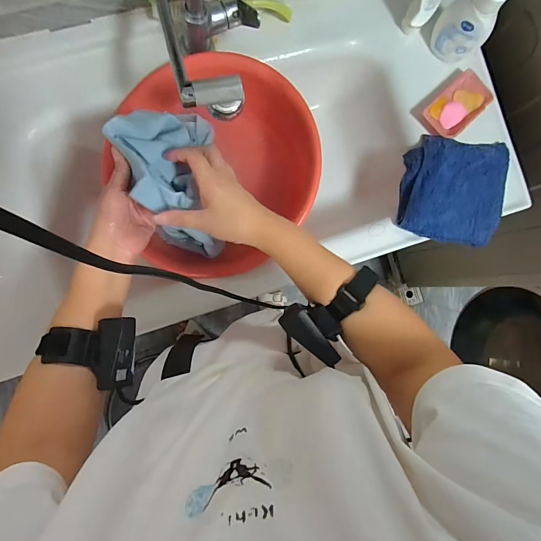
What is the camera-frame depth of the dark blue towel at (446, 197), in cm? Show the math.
Edge pixels: (455, 140), (442, 242)
True size parallel to the image plane ≈ 18.8 cm
Size in pixels = √((455 - 442)² + (242 - 140)²) = 103 px
Focal length ≈ 340 px
Distance = focal length · true size / size in pixels = 340 · 18.8 / 103 = 62.1 cm
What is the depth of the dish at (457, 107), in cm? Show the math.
Edge pixels: (432, 130), (482, 82)
True size parallel to the image plane ≈ 12.6 cm
Size in pixels = √((482 - 432)² + (130 - 82)²) = 69 px
Distance = focal length · true size / size in pixels = 340 · 12.6 / 69 = 62.1 cm
